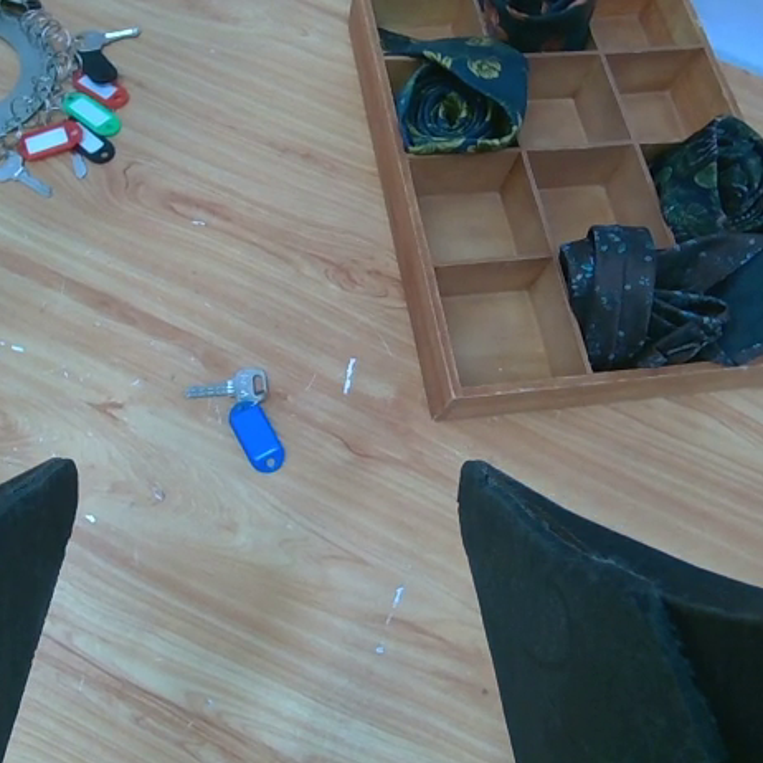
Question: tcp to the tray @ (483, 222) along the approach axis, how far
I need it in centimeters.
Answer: approximately 31.8 centimeters

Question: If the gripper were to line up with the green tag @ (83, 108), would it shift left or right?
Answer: left

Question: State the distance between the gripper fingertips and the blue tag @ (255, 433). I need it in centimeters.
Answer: approximately 25.8 centimeters

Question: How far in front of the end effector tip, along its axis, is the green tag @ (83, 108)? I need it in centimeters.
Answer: approximately 39.6 centimeters

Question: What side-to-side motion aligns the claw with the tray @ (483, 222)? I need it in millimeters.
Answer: 146 millimeters to the right

